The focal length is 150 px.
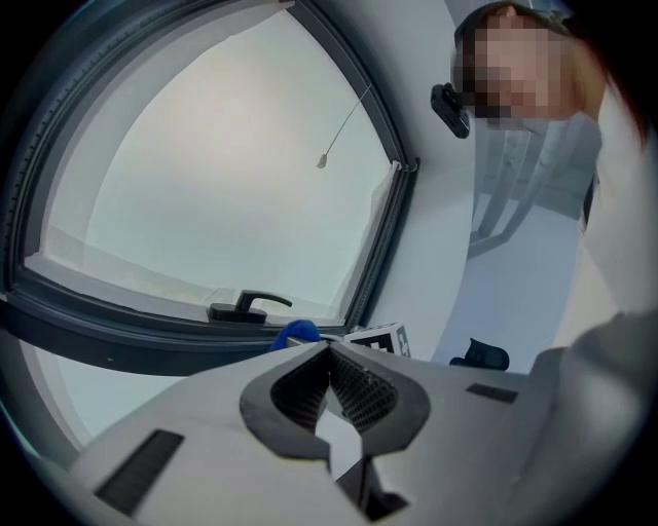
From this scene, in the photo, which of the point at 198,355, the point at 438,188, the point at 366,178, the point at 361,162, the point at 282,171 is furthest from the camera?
the point at 438,188

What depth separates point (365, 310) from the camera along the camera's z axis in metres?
0.568

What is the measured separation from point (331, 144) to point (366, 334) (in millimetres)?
436

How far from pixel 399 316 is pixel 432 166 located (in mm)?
701

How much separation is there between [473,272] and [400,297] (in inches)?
45.53

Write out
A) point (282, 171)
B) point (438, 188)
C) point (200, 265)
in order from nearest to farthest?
point (200, 265) < point (282, 171) < point (438, 188)

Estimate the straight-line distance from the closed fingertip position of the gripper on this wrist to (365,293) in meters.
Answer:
0.468

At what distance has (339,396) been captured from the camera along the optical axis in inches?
3.44

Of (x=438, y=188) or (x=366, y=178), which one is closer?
(x=366, y=178)

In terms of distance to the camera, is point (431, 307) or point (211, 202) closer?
point (211, 202)

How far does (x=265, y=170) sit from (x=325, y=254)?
0.867 feet

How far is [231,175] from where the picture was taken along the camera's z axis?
0.710ft

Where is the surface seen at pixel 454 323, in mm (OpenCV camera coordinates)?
(1063, 494, 1046)

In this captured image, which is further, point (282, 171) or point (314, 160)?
point (314, 160)

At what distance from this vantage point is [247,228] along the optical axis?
0.266m

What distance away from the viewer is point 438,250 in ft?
1.631

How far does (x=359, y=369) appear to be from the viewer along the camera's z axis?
0.072 metres

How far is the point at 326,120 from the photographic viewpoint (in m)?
0.309

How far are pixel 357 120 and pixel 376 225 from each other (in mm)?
378

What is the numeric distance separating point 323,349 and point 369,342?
99 millimetres

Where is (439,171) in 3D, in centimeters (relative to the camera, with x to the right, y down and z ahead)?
(51.5, -43.3, 56.4)

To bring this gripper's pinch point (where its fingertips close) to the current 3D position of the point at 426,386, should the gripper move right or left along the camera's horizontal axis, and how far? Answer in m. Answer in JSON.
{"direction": "right", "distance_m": 0.034}

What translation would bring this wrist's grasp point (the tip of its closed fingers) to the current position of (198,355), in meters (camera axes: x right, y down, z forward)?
(-0.204, 0.086, 0.065)

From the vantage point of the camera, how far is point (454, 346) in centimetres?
98.0

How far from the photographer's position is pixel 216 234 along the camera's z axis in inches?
8.96

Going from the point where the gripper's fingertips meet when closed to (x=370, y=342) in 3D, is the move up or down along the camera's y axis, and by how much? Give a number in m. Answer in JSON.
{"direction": "down", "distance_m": 0.040}

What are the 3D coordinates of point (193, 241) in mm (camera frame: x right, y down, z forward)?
(-215, -36, 202)
